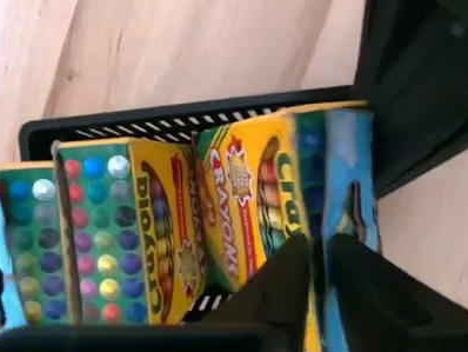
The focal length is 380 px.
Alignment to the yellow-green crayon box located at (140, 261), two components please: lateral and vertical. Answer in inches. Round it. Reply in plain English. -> Roughly 2 inches to the left and 0 inches down.
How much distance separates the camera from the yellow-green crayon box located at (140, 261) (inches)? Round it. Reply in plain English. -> I'd estimate 5 inches.
